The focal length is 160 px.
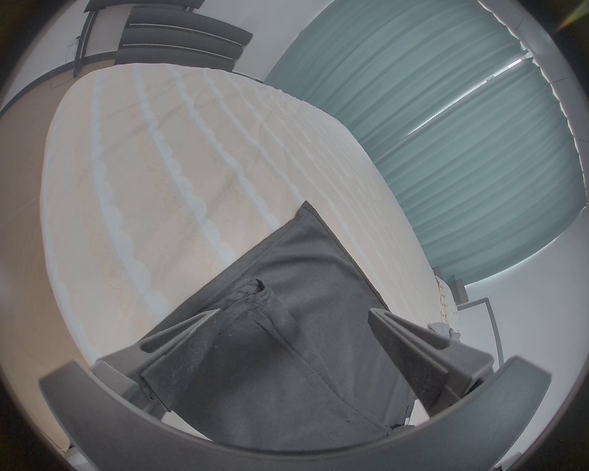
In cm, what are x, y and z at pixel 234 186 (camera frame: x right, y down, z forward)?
(-7.4, -6.2, 18.8)

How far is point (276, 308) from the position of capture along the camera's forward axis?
149mm

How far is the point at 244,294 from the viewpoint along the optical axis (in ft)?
0.459

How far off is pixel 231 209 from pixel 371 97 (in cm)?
165.6

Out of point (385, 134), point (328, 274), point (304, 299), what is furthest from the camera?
point (385, 134)

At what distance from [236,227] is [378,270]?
0.332 metres

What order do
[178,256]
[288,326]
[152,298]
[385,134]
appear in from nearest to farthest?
[152,298]
[178,256]
[288,326]
[385,134]

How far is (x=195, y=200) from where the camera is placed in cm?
14.8

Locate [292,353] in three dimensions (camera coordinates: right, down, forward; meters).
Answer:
(-0.001, 0.113, 0.131)

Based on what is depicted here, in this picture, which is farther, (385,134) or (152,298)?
(385,134)

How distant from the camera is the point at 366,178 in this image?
651 mm

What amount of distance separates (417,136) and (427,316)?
1.344 metres

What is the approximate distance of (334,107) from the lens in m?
1.252

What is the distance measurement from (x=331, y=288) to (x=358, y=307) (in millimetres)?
70

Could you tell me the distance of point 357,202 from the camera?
0.431m

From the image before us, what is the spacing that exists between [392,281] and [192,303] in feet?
1.487

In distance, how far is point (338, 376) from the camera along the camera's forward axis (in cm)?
15.0

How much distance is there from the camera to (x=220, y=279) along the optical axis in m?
0.136

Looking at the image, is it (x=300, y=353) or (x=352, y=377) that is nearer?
(x=300, y=353)

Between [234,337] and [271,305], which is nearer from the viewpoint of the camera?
[234,337]

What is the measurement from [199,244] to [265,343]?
10.8cm

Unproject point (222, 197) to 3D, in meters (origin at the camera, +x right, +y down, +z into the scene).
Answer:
(-0.082, -0.044, 0.172)

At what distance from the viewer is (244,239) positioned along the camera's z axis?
6.74 inches
